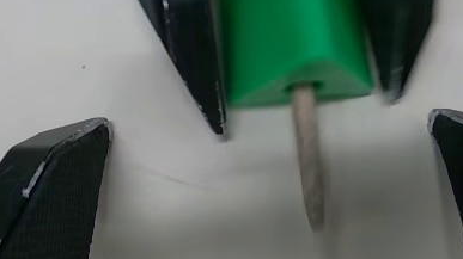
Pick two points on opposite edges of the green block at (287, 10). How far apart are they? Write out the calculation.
Physical span ≈ 2.7 cm
Opposite edges: (221, 16), (356, 4)
Apparent span = √((356 − 221)² + (16 − 4)²) = 136 px
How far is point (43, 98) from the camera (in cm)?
10.7
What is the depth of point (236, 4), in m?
0.095
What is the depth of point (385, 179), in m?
0.098
